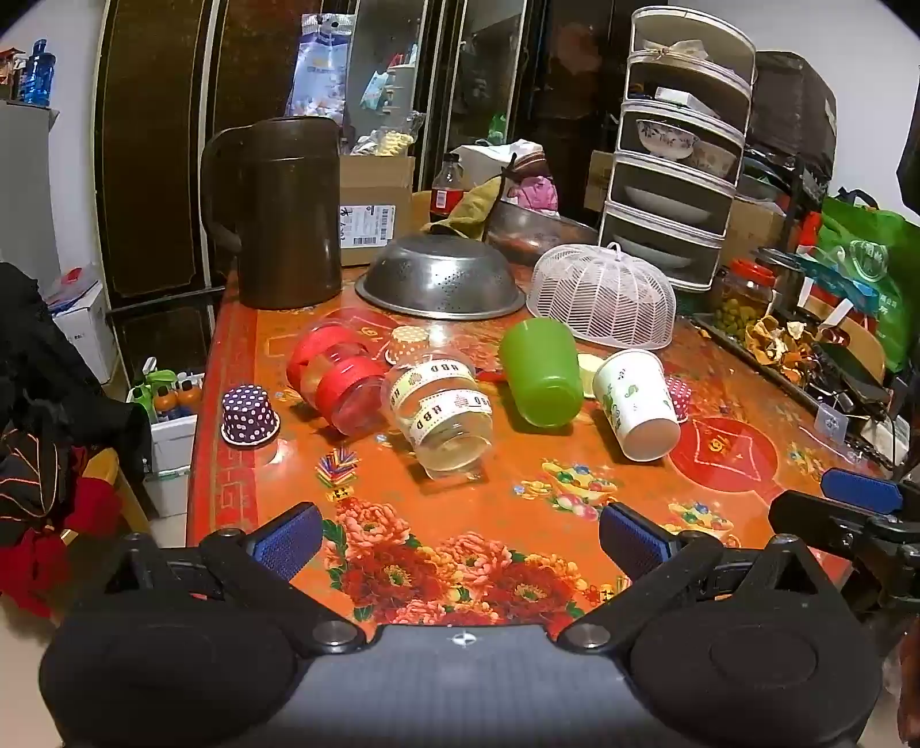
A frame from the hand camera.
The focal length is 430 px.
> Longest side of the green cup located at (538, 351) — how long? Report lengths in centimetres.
10.0
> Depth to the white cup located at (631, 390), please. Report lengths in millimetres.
337
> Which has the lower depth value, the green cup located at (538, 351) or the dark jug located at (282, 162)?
green cup
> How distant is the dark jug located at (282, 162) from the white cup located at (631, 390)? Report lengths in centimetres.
47.6
